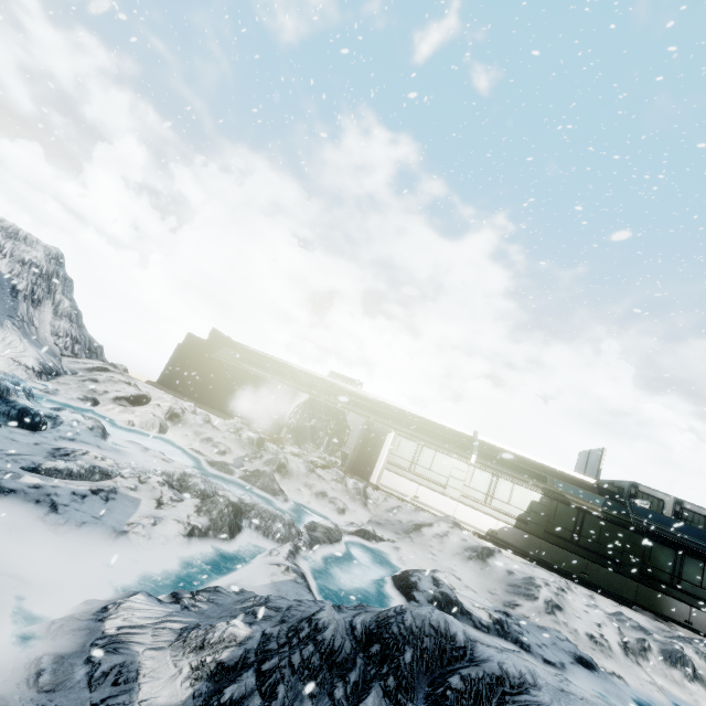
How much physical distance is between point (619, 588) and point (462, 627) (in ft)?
53.3

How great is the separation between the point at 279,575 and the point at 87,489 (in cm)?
333

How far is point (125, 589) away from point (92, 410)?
34.0 feet

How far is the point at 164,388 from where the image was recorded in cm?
2009

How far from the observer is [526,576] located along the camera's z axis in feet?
36.6

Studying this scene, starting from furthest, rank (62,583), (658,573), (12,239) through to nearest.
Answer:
(12,239), (658,573), (62,583)

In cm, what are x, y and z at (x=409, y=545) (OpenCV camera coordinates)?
(184, 623, 1142)

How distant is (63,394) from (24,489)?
8946 mm

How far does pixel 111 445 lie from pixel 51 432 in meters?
1.65

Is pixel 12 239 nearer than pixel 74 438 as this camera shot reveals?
No

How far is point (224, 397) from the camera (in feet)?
65.5

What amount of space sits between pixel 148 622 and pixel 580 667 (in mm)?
9290

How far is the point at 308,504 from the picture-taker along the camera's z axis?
12055mm

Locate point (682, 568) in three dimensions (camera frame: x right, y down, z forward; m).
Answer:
(12.94, 8.47, 13.87)

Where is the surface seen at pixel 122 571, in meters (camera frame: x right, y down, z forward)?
(-2.93, 2.79, 4.50)

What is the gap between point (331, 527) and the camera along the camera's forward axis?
31.1 feet

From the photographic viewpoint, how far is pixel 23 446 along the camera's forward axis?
6414mm

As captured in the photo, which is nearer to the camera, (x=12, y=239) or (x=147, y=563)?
(x=147, y=563)

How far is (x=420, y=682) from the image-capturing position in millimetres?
2533

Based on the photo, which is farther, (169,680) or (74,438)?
(74,438)

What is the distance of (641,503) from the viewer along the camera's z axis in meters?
16.4

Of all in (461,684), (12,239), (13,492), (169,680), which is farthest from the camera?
(12,239)

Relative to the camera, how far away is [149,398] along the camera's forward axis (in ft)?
49.4
